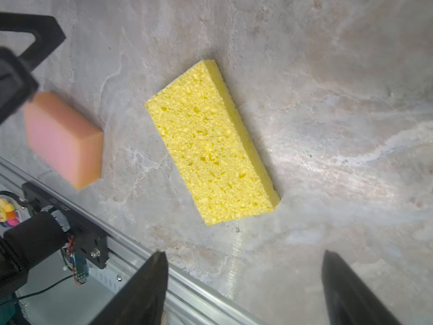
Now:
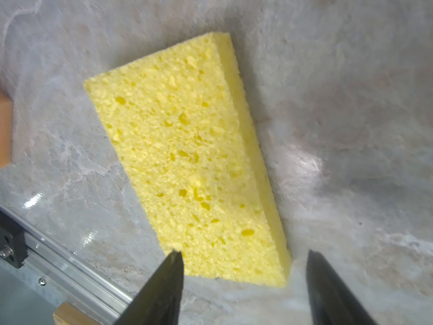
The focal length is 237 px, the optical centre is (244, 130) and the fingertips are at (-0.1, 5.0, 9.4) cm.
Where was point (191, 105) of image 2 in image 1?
[199, 100]
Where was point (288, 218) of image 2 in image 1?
[269, 165]
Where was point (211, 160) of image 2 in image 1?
[213, 130]
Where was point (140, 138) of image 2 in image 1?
[175, 129]
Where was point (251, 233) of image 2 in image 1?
[244, 174]
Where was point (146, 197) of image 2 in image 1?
[182, 169]
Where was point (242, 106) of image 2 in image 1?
[226, 96]
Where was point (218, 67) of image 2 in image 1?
[208, 75]
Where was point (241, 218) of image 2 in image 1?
[237, 164]
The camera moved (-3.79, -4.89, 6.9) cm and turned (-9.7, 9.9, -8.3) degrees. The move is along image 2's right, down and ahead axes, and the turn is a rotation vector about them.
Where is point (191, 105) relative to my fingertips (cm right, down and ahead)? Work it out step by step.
Match in image 1: (199, 100)
Lens distortion: small
With the camera's turn undone = (199, 100) rotated by (9.7, -9.9, 8.3) degrees = (160, 45)
Parallax in y = 45 - 105 = -60 px
Pixels from centre = 45 - 130 = -85 px
Depth = (focal length * move down - pixels from centre * move ahead) / parallax = (237 * (-4.89) - (-85) * 6.9) / (-60) = (-1158.93 - (-586.5)) / (-60) = -572.43 / (-60) = 9.5 cm
Right of the camera = (x - centre x) * depth / focal length = (191 - 244) * 9.5 / 237 = -2.1 cm
Down from the camera = (y - centre y) * depth / focal length = (105 - 130) * 9.5 / 237 = -1.0 cm
Offset = (right, down, depth) - fingertips = (-2.1, -1.0, 9.5) - (-0.1, 5.0, 9.4) = (-2.0, -6.0, 0.1) cm
Between the fingers? no
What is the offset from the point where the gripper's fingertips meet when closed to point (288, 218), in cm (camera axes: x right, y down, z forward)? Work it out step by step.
Match in image 1: (269, 165)
Lens distortion: small
With the camera's turn undone = (269, 165) rotated by (9.7, -9.9, 8.3) degrees = (226, 125)
Parallax in y = 125 - 218 = -93 px
Pixels from centre = 125 - 130 = -5 px
Depth = (focal length * move down - pixels from centre * move ahead) / parallax = (237 * (-4.89) - (-5) * 6.9) / (-93) = (-1158.93 - (-34.5)) / (-93) = -1124.43 / (-93) = 12.1 cm
Right of the camera: about 2.2 cm
Down from the camera: about 4.2 cm
Offset = (right, down, depth) - fingertips = (2.2, 4.2, 12.1) - (-0.1, 5.0, 9.4) = (2.3, -0.8, 2.7) cm
Between the fingers? no
